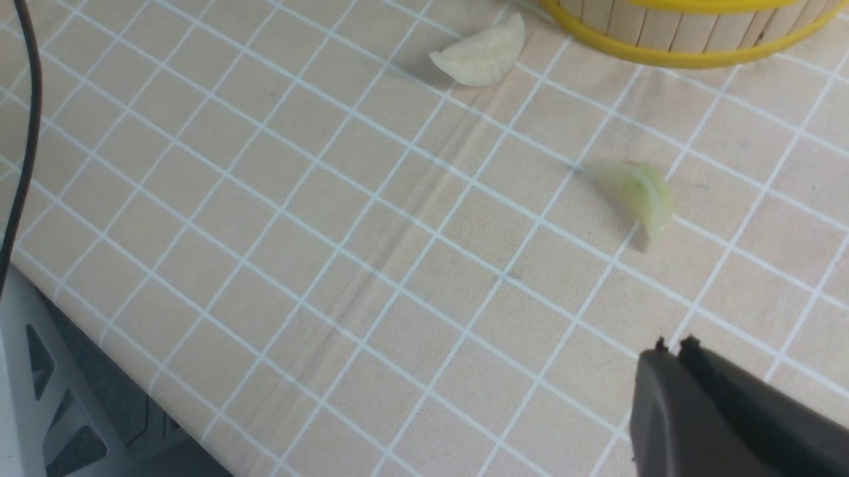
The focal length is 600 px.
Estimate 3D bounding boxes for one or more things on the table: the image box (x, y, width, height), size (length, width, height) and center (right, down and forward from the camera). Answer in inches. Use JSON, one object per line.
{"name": "green vegetable wedge", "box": [583, 160, 90, 82], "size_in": [2.3, 0.9, 1.0], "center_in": [4.6, -1.1, 13.2]}
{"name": "white vegetable slice", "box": [430, 13, 95, 74], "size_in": [2.5, 1.2, 1.0], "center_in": [1.6, -4.5, 14.9]}

